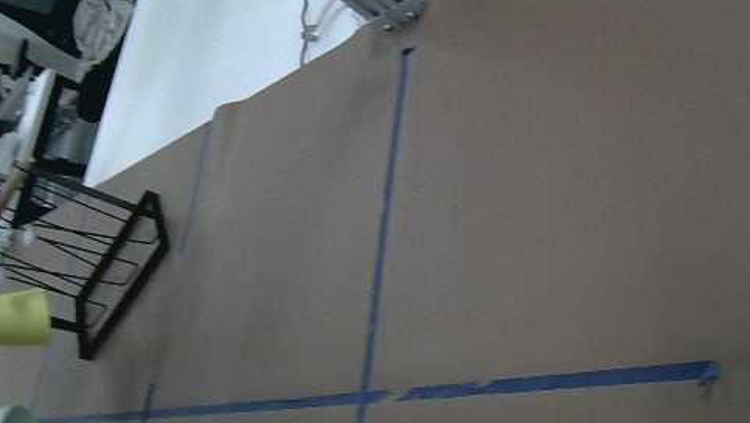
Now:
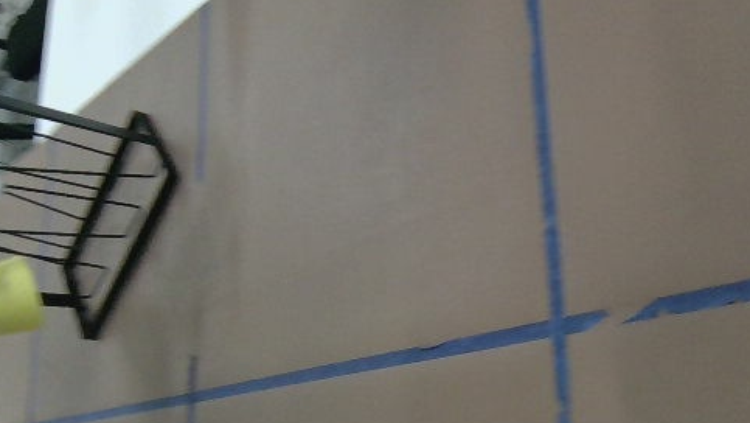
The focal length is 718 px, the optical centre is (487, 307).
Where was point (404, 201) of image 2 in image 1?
[298, 295]
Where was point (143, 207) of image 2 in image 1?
[139, 265]
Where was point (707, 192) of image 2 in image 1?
[450, 324]
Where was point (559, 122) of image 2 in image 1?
[389, 261]
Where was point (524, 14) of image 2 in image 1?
[384, 185]
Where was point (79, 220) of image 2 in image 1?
[95, 267]
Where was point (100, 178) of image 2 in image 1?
[113, 239]
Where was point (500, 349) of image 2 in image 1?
[331, 407]
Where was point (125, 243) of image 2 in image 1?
[122, 290]
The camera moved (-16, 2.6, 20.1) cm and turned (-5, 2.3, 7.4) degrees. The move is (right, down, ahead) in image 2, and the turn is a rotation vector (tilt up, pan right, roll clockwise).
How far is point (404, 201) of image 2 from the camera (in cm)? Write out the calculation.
In image 1: (298, 295)
Lens distortion: small
Without the rotation = (298, 295) rotated by (5, -2.3, -7.4) degrees = (262, 259)
Parallax in x = 262 - 404 = -142 px
Pixels from centre = 262 - 487 = -225 px
Depth = (focal length × move right - pixels from centre × move ahead) / parallax = (718 × (-16) - (-225) × 20.1) / (-142) = (-11488 - (-4522.5)) / (-142) = -6965.5 / (-142) = 49.1 cm
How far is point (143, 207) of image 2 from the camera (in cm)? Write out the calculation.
In image 1: (139, 265)
Lens distortion: small
Without the rotation = (139, 265) rotated by (5, -2.3, -7.4) degrees = (94, 249)
Parallax in x = 94 - 143 = -49 px
Pixels from centre = 94 - 487 = -393 px
Depth = (focal length × move right - pixels from centre × move ahead) / parallax = (718 × (-16) - (-393) × 20.1) / (-49) = (-11488 - (-7899.3)) / (-49) = -3588.7 / (-49) = 73.2 cm
